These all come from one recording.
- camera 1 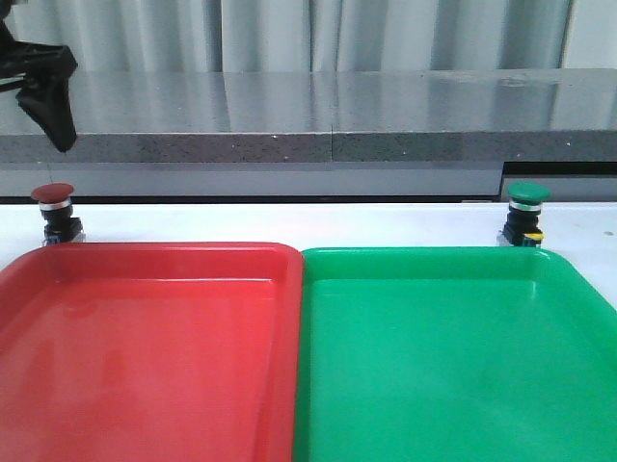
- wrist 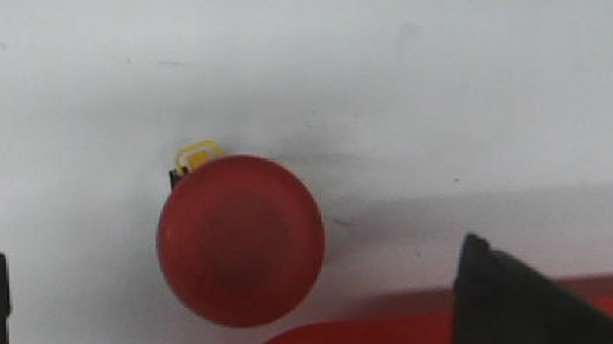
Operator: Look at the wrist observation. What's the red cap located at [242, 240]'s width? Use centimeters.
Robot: 4.0
